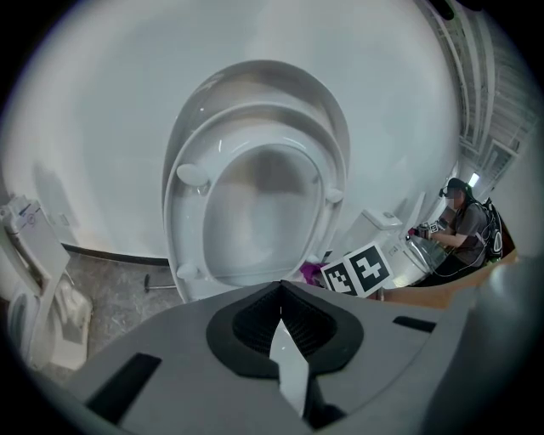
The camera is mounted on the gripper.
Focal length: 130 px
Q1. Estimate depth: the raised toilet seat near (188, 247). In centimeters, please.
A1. 20 cm.

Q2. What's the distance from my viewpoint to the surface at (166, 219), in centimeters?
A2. 16 cm.

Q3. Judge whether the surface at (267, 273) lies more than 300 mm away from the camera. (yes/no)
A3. Yes.

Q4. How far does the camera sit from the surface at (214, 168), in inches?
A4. 6 in.

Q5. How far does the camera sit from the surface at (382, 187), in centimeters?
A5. 88 cm.

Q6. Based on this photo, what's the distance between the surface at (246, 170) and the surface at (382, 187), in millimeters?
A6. 1144 mm.

